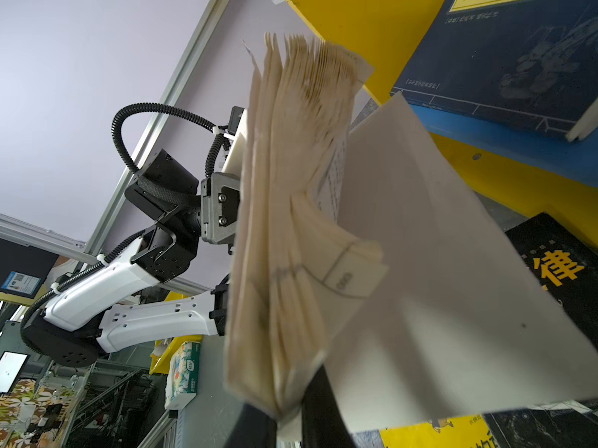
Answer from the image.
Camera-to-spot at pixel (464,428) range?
24.5 cm

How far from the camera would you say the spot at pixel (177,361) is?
73.2 cm

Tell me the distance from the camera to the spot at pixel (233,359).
6.7 cm

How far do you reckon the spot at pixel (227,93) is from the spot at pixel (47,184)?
47.4 cm

